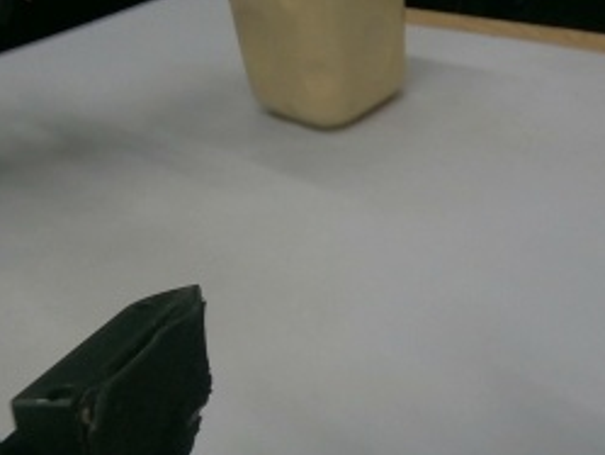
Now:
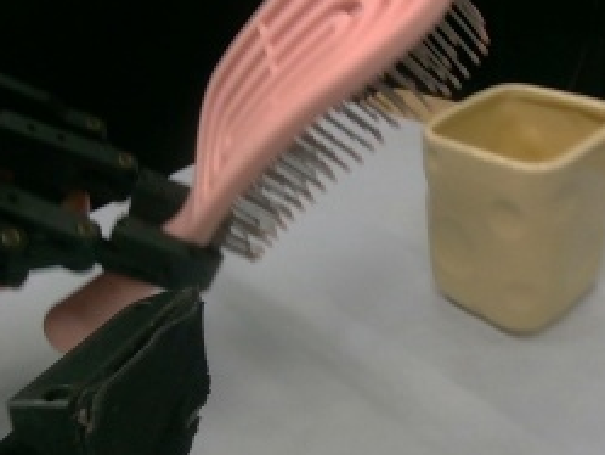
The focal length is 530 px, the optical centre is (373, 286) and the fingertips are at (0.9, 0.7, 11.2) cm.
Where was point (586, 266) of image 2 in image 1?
[385, 68]
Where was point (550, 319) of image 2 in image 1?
[356, 115]
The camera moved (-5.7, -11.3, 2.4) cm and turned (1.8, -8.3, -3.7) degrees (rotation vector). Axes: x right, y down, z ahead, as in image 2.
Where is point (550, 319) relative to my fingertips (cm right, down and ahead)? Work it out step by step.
Same point in image 1: (356, 115)
Lens distortion: small
Without the rotation = (356, 115) rotated by (-1.8, 8.3, 3.7) degrees = (443, 134)
Parallax in y = 134 - 319 = -185 px
Pixels from centre = 134 - 286 = -152 px
Depth = (focal length * move down - pixels from centre * move ahead) / parallax = (530 * (-11.3) - (-152) * 2.4) / (-185) = (-5989 - (-364.8)) / (-185) = -5624.2 / (-185) = 30.4 cm
Right of the camera = (x - centre x) * depth / focal length = (550 - 373) * 30.4 / 530 = 10.2 cm
Down from the camera = (y - centre y) * depth / focal length = (319 - 286) * 30.4 / 530 = 1.9 cm
Offset = (right, down, depth) - fingertips = (10.2, 1.9, 30.4) - (0.9, 0.7, 11.2) = (9.3, 1.2, 19.2) cm
Between the fingers? no
